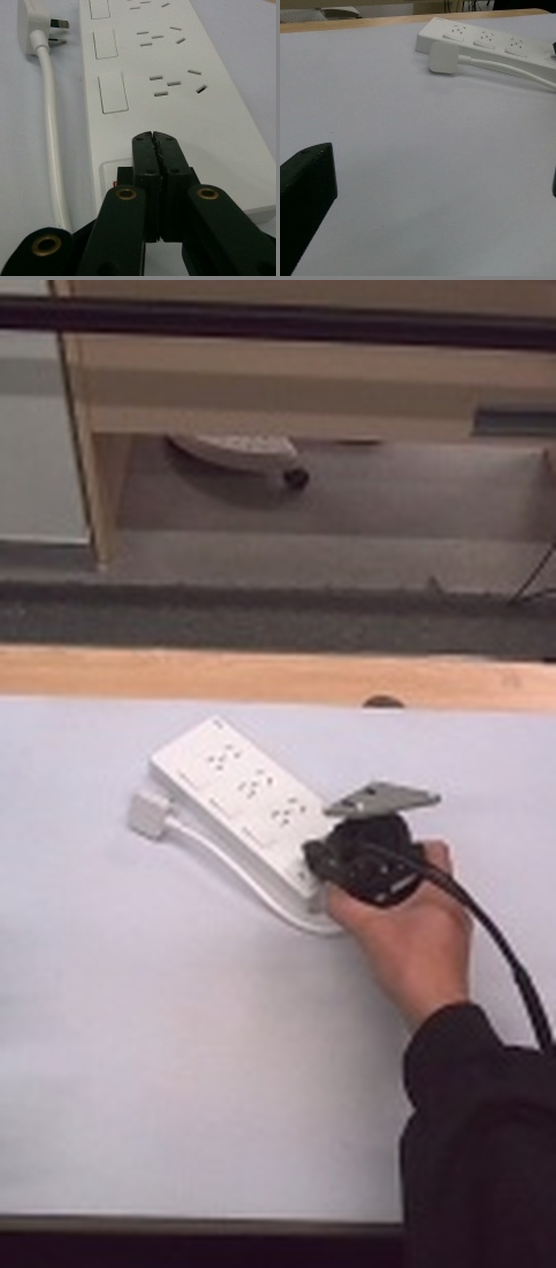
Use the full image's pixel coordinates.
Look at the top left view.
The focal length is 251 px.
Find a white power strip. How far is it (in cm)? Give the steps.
Position in the image: (175, 86)
Edge pixels: (86, 117), (246, 106)
Apparent size = √((246 - 86)² + (117 - 106)²) = 160 px
Real size ≈ 8.5 cm
Distance = focal length · real size / apparent size = 251 · 8.5 / 160 = 13.3 cm
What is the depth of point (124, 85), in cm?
14.3
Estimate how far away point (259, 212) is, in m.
0.105
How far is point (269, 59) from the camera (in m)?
0.189
